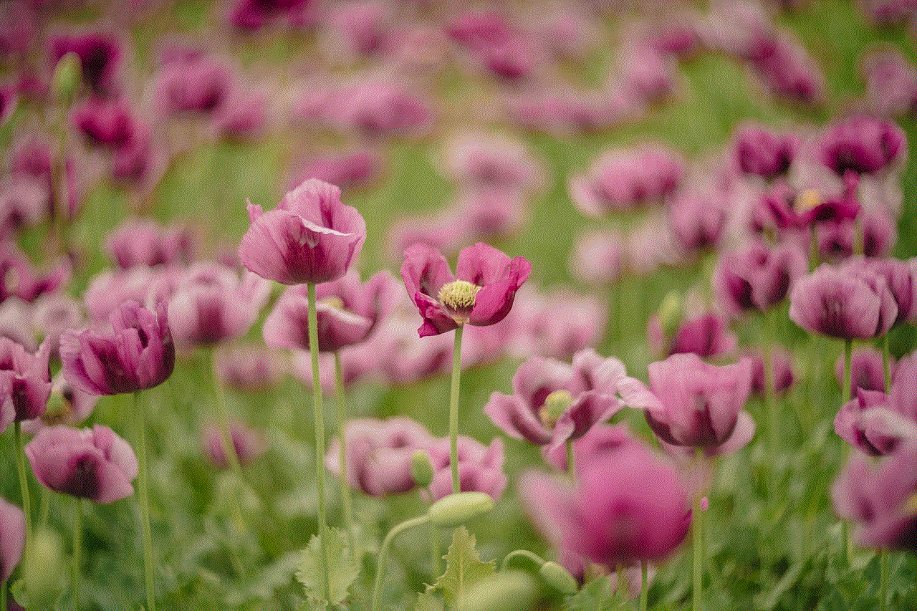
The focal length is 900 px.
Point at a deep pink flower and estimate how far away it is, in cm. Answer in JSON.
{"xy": [557, 398], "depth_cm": 63.4}
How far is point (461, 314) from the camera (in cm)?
61.6
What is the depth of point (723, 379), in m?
0.589
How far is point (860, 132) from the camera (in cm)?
82.4
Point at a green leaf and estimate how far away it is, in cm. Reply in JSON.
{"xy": [461, 566], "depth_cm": 62.7}
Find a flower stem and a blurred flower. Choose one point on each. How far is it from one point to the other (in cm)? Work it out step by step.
Flower stem: at (317, 425), depth ~ 61.3 cm
Blurred flower: at (332, 312), depth ~ 65.0 cm
Offset across the image ~ 7.7 cm
Depth offset = 65.0 - 61.3 = 3.7 cm
Total distance = sqrt(offset across the image**2 + depth offset**2) = sqrt(7.7**2 + 3.7**2) = 8.5 cm
